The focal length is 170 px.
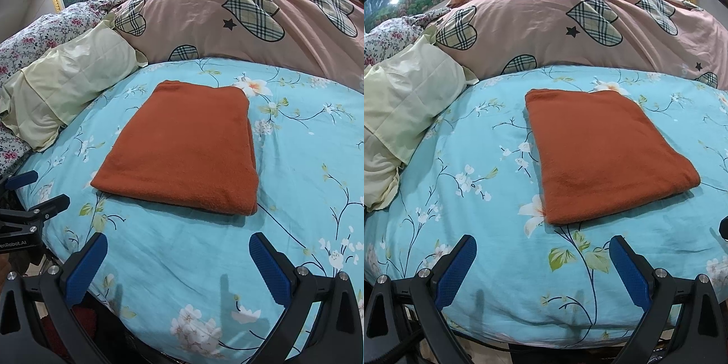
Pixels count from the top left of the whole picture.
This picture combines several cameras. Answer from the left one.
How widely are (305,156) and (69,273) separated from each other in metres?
0.32

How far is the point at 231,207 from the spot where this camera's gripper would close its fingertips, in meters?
0.08

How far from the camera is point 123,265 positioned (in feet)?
0.61

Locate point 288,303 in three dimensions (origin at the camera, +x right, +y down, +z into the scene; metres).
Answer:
(0.051, 0.057, 0.055)

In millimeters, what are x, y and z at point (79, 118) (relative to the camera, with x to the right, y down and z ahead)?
(-348, -219, 482)

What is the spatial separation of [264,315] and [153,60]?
2.728 feet

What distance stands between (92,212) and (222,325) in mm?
232

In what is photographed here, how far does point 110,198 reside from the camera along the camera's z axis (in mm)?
248

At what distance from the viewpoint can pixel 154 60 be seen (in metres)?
0.60

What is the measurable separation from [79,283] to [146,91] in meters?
0.53

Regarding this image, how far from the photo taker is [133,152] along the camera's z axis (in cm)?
25.8

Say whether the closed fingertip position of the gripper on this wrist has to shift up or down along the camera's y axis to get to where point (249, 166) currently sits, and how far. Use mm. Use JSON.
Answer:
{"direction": "up", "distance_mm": 59}

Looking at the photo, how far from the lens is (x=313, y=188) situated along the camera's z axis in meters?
0.19

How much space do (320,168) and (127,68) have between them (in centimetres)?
73.3

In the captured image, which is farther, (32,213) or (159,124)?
(159,124)

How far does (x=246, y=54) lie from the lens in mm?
425

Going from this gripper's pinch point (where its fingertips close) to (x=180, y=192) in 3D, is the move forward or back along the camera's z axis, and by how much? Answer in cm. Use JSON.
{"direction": "forward", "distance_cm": 7.6}

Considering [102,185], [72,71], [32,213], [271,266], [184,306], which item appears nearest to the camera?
[271,266]

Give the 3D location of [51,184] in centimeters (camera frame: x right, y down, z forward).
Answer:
(-29.1, 0.4, 30.7)

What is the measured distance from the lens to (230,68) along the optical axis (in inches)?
17.08

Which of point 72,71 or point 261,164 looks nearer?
point 261,164

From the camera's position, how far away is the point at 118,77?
1.868ft

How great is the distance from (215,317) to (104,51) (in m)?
0.78

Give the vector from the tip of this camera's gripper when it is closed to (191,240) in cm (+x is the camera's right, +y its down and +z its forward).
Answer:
(1.4, 2.9, 6.5)

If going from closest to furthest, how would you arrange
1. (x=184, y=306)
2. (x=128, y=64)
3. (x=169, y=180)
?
(x=184, y=306), (x=169, y=180), (x=128, y=64)

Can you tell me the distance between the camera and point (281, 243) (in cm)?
15.6

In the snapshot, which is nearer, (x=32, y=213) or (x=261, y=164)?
(x=32, y=213)
